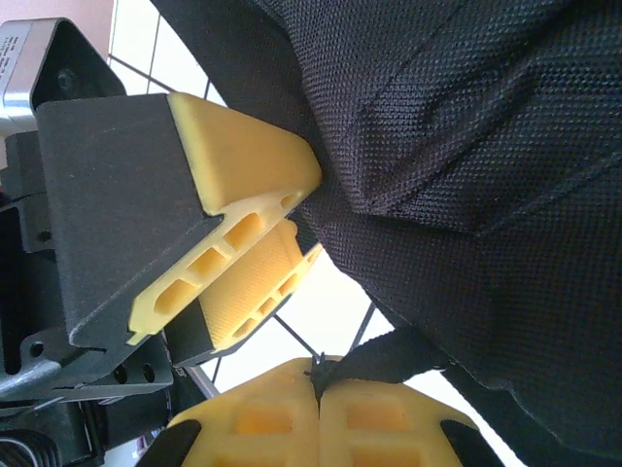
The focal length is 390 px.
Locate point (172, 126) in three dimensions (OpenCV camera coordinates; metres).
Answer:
(-0.031, -0.024, 0.084)

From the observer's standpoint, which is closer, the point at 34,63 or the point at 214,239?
the point at 214,239

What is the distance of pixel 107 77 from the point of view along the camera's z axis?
160mm

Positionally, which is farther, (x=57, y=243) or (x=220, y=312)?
(x=220, y=312)

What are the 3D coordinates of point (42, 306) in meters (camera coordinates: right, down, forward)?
(-0.063, 0.016, 0.089)

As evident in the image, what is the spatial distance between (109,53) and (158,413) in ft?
1.229

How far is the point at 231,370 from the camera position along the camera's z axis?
0.975ft

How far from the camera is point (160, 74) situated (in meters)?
0.342

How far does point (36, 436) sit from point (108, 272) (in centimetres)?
27.0

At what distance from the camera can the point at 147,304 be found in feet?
0.262

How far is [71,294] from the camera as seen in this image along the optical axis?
71mm

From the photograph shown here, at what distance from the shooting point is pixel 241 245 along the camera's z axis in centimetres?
9.1

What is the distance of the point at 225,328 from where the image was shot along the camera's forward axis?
135 millimetres

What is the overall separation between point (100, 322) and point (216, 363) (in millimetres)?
256

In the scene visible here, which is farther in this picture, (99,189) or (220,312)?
(220,312)

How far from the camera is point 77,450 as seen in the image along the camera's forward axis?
0.272 metres

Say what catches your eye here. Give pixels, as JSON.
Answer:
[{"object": "backpack", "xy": [466, 146]}]
